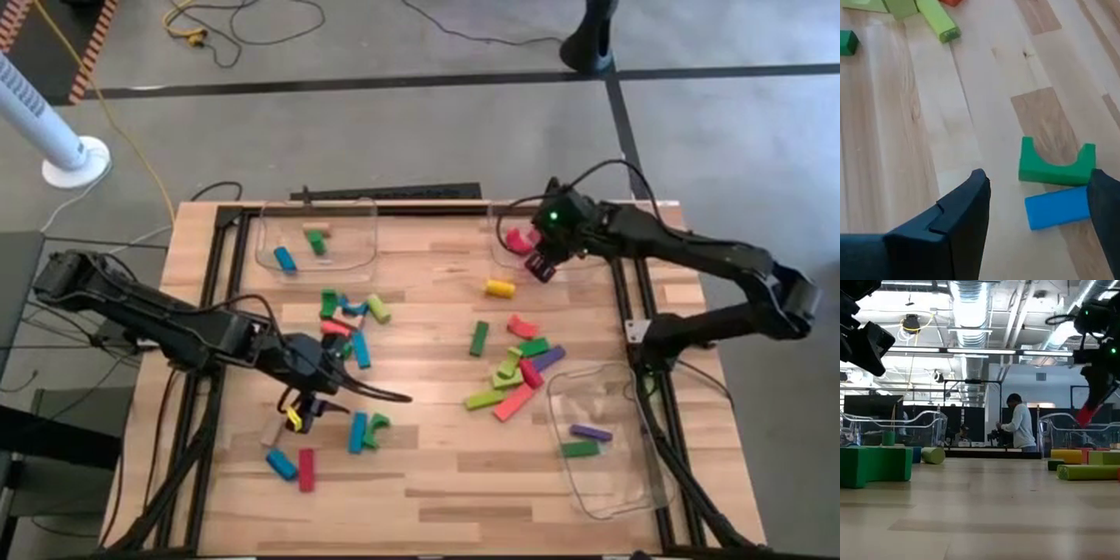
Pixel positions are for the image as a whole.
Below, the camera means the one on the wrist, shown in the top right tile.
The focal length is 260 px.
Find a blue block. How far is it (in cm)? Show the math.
Location: (1055, 208)
Opposite edges: (1054, 192), (1061, 224)
Span in the image = sqrt((1061 - 1054)**2 + (224 - 192)**2) = 33 px
Real span ~ 2.5 cm
Depth = focal length * real span / span in the image = 260 * 2.5 / 33 = 19.7 cm
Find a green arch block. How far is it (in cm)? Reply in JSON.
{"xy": [1056, 174], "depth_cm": 20.0}
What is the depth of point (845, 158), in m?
0.233
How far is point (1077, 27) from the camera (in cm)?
30.5
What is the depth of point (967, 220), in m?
0.072
